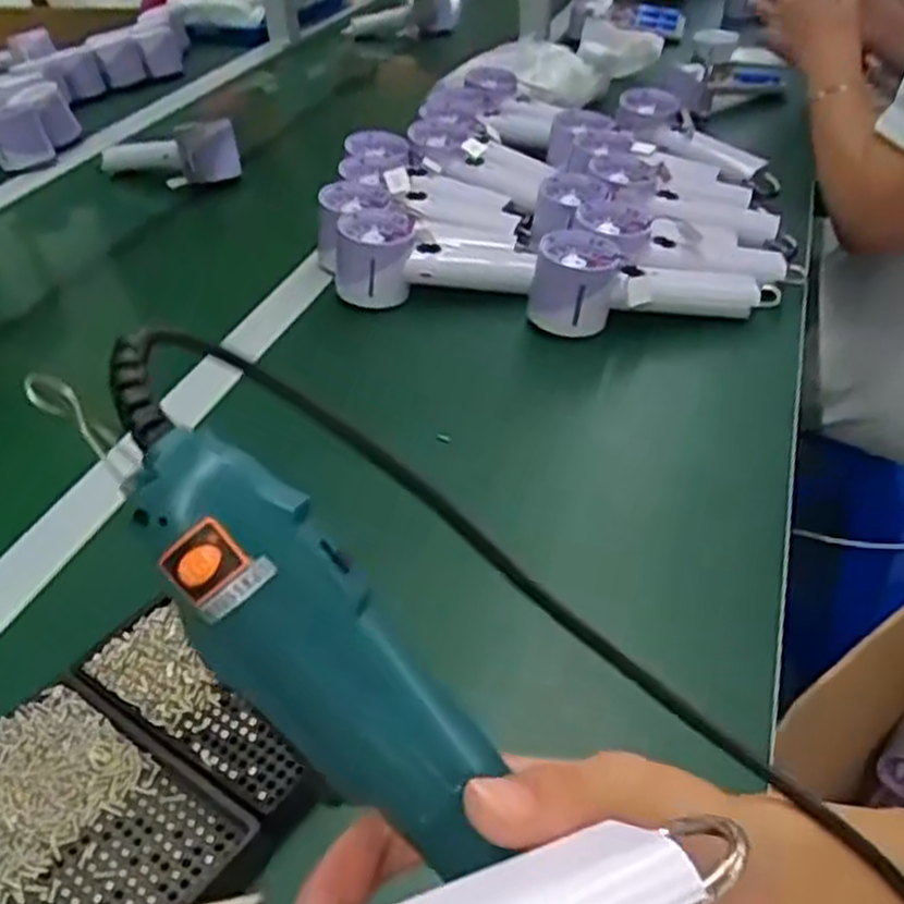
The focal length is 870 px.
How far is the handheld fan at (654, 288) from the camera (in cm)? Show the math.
Endpoints: (530, 280), (779, 302)
Physical size ≈ 20.4 cm
Apparent size = √((779 − 530)² + (302 − 280)²) = 250 px
Depth = focal length × physical size ÷ apparent size = 870 × 20.4 ÷ 250 = 71.0 cm
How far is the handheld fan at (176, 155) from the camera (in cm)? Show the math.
Endpoints: (100, 167), (238, 149)
Physical size ≈ 15.6 cm
Apparent size = √((238 − 100)² + (167 − 149)²) = 139 px
Depth = focal length × physical size ÷ apparent size = 870 × 15.6 ÷ 139 = 97.6 cm
